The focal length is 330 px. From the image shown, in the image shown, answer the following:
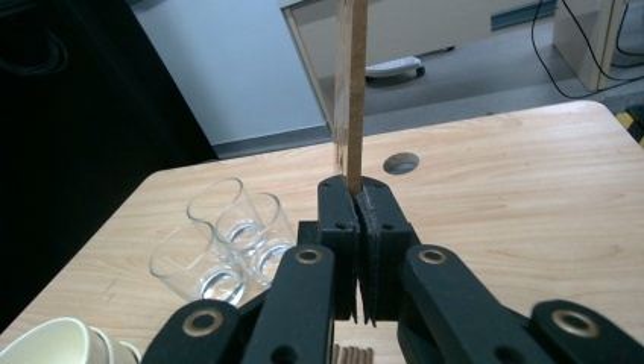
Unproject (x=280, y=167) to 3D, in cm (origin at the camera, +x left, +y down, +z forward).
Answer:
(6.8, -2.4, 55.8)

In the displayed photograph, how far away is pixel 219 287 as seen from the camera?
36.9 centimetres

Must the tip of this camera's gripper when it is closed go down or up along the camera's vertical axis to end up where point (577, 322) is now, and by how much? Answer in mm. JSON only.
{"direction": "down", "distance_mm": 17}

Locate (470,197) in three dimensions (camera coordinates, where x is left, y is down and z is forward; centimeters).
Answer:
(-16.7, 1.8, 36.8)

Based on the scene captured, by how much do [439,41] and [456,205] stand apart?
1212mm

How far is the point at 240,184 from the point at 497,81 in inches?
64.10

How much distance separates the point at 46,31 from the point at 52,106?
11.69 inches

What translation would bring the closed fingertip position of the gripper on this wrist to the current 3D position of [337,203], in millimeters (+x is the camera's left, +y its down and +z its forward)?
(4, -1, -22)

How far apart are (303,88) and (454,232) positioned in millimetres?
1430

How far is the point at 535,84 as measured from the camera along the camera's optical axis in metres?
1.489

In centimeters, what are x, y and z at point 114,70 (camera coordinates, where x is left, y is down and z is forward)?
(86.7, -46.9, 137.7)

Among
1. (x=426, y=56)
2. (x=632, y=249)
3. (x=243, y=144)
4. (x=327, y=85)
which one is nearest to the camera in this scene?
(x=632, y=249)

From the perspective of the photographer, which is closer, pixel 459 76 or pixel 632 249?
pixel 632 249

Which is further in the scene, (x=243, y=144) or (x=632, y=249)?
(x=243, y=144)

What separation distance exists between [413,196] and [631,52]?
5.534 feet

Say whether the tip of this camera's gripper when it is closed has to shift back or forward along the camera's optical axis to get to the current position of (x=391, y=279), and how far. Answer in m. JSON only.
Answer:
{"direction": "back", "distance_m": 0.034}

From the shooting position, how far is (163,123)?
158.0cm

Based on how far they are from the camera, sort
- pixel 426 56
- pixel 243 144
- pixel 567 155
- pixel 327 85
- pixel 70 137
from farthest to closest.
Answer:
pixel 426 56
pixel 243 144
pixel 327 85
pixel 70 137
pixel 567 155

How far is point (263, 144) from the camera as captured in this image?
188.2cm

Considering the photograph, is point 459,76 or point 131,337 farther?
point 459,76

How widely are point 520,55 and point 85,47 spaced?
204.8 cm

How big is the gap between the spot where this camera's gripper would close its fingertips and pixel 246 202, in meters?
0.273

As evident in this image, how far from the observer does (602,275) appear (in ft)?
0.858

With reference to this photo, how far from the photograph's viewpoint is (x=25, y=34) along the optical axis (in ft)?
4.089

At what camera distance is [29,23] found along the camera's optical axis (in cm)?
125.8

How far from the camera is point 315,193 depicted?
471 mm

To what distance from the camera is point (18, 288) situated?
124.5 centimetres
